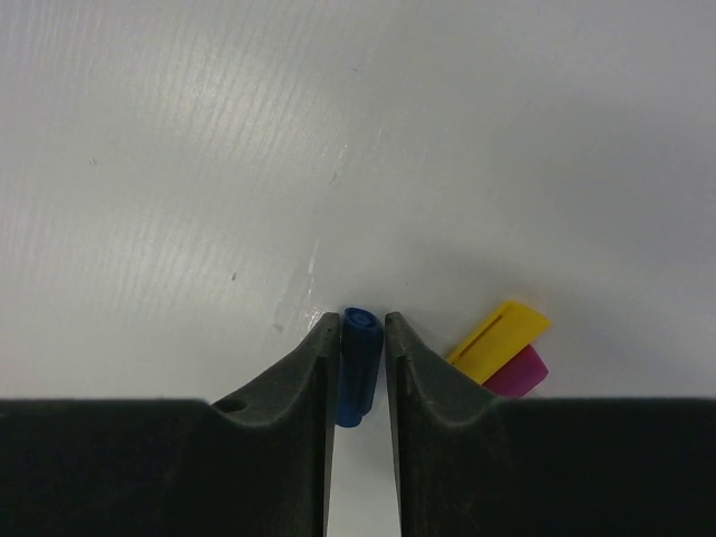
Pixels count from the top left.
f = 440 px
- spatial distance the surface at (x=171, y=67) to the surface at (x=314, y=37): 0.046 meters
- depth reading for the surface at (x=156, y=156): 0.144 meters
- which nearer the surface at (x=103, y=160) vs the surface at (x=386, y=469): the surface at (x=103, y=160)
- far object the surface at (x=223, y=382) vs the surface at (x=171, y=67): the surface at (x=223, y=382)
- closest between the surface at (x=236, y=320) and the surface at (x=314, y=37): the surface at (x=314, y=37)
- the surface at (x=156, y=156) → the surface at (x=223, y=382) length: 0.084 meters
